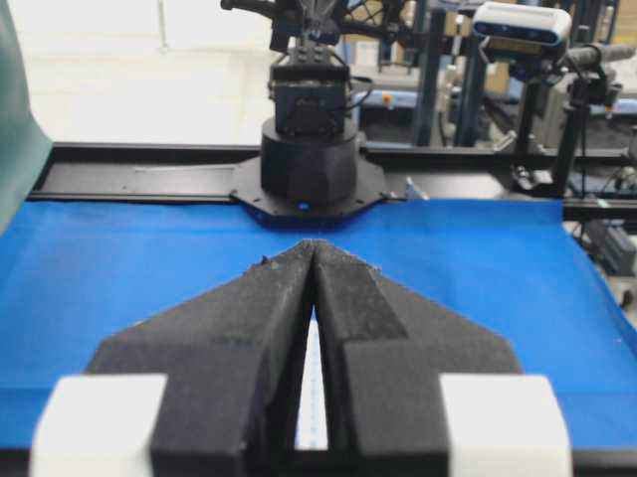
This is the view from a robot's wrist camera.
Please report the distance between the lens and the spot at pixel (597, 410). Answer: approx. 8.8 cm
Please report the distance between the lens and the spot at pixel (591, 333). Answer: approx. 9.7 cm
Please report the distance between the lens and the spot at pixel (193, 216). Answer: approx. 79.4 cm
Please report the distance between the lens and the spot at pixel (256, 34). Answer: approx. 400.3 cm
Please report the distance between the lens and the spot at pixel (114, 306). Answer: approx. 11.5 cm
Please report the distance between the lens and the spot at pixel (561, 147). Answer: approx. 85.1 cm
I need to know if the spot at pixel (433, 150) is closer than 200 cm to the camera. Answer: yes
